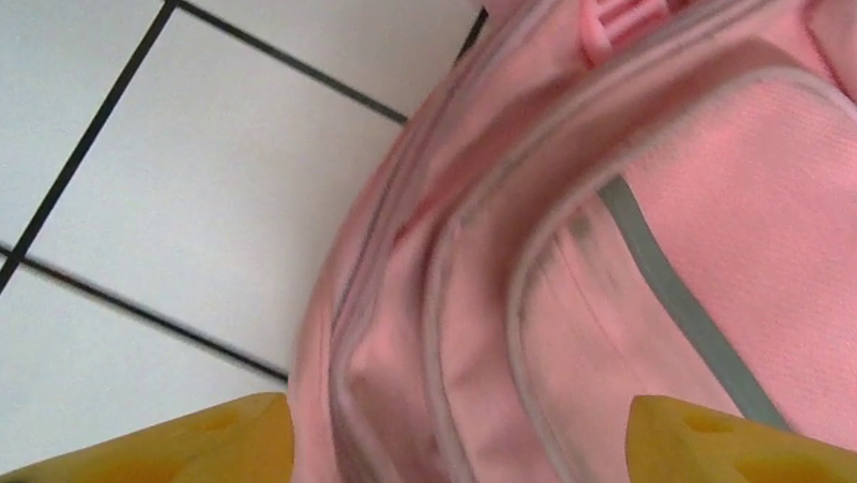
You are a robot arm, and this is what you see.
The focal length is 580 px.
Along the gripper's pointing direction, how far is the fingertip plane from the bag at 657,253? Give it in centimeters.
8
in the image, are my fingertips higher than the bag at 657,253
no
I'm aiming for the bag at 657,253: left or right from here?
right
